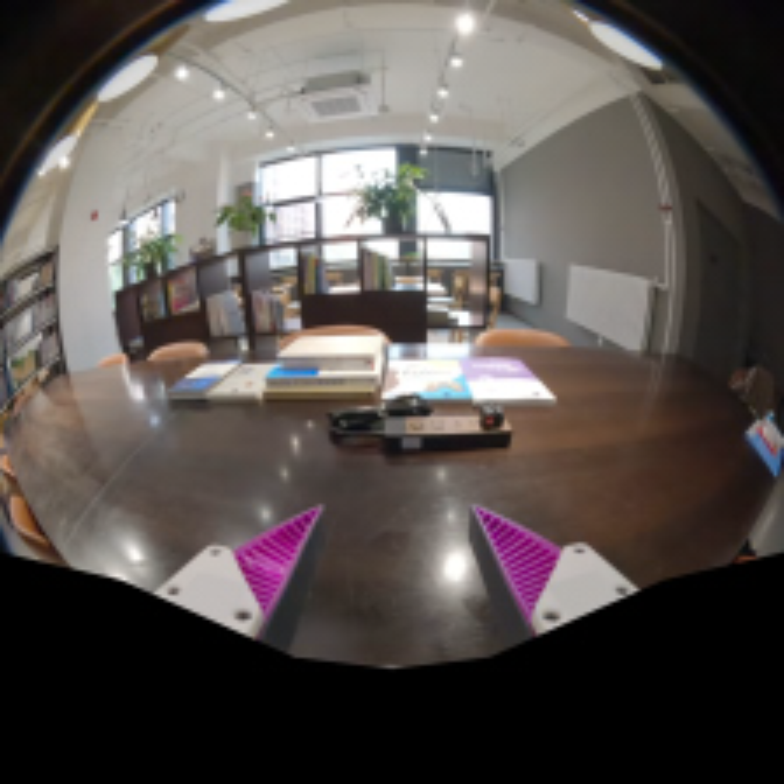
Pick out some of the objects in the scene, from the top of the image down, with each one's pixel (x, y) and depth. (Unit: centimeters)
green potted plant: [390, 197]; 161.7 cm
green potted plant: [243, 215]; 178.8 cm
white radiator: [519, 274]; 479.9 cm
white radiator: [614, 306]; 241.3 cm
dark wooden bookshelf: [400, 316]; 180.3 cm
orange chair: [498, 337]; 108.9 cm
orange chair: [173, 351]; 113.2 cm
stacked thick book: [313, 365]; 71.2 cm
blue white book: [281, 376]; 68.9 cm
purple white book: [491, 379]; 71.4 cm
blue white book: [204, 379]; 75.5 cm
blue white book: [428, 379]; 73.6 cm
black power strip: [400, 432]; 49.9 cm

